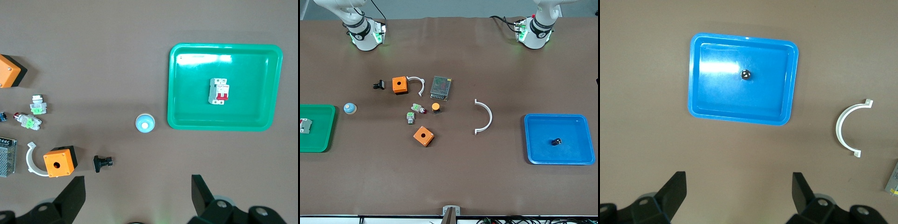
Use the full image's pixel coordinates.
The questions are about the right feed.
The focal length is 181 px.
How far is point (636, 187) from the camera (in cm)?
66.4
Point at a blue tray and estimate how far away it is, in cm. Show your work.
Pixel: (697, 105)
Opposite edges: (689, 74), (794, 84)
Apparent span = sqrt((794 - 689)^2 + (84 - 74)^2) = 105 px
Actual span: about 33.4 cm
Distance from the camera = focal length * actual span / apparent span = 181 * 33.4 / 105 = 57.6 cm
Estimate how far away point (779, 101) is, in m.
0.604
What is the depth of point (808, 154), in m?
0.635
